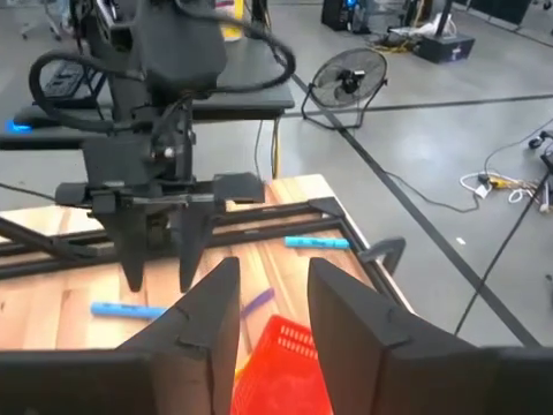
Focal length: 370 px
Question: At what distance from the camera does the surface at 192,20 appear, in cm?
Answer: The camera is 25.5 cm from the surface at 192,20.

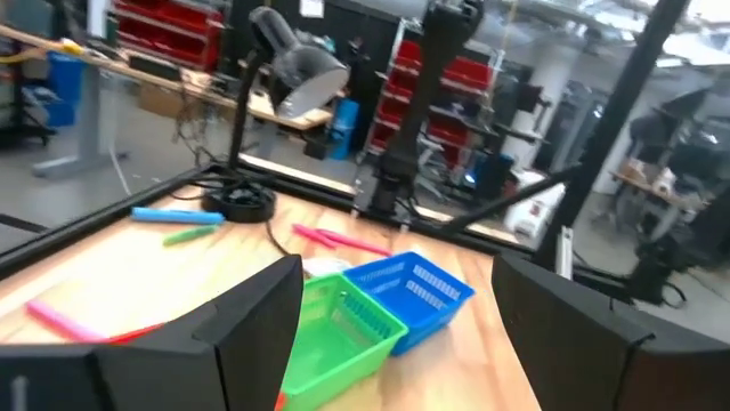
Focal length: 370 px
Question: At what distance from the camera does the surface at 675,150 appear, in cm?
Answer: The camera is 470.9 cm from the surface at 675,150.

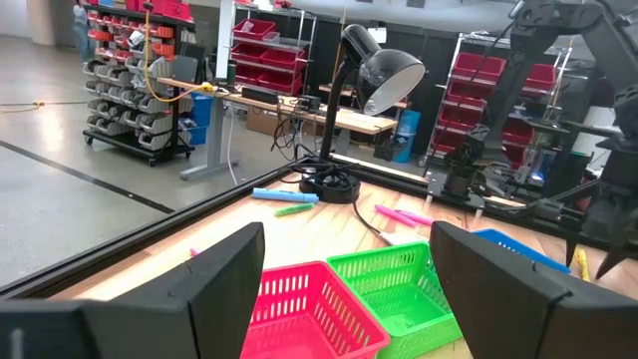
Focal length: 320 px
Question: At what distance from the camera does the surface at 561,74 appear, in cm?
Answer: The camera is 388.3 cm from the surface at 561,74.

